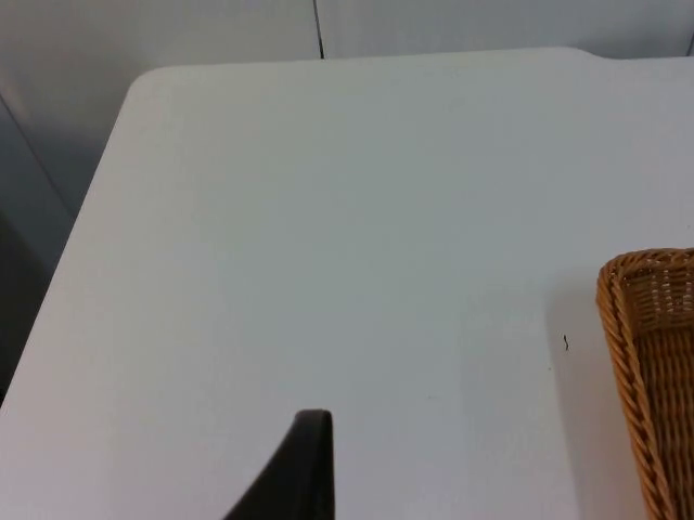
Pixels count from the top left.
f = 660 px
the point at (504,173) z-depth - 605 mm
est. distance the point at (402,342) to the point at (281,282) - 115 mm
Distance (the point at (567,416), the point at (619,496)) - 59 mm
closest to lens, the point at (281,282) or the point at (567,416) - The point at (567,416)
